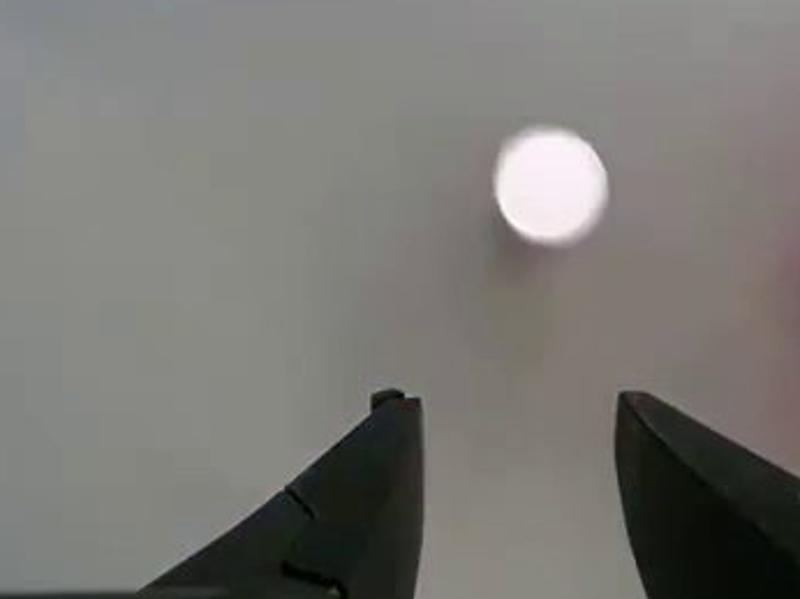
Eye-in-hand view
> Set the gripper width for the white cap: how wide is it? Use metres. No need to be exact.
0.03 m
